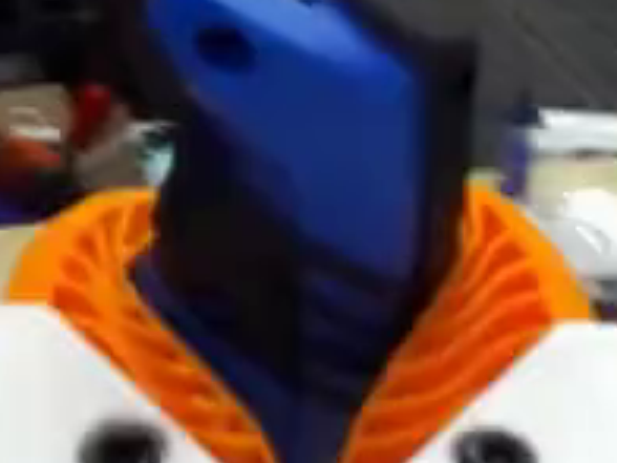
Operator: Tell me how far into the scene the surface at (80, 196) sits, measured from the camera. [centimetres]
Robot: Around 121.3 cm.
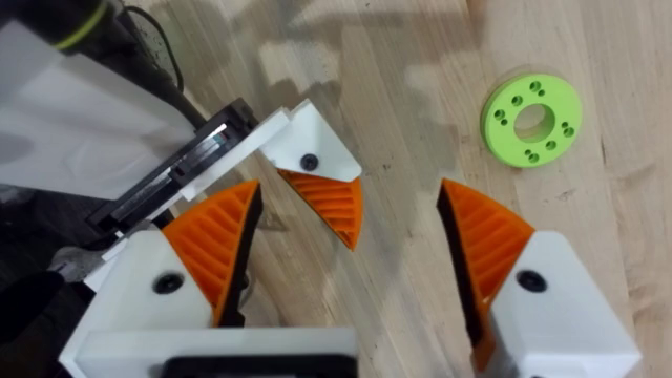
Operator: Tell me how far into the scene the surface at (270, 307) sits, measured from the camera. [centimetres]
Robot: Around 47.2 cm.
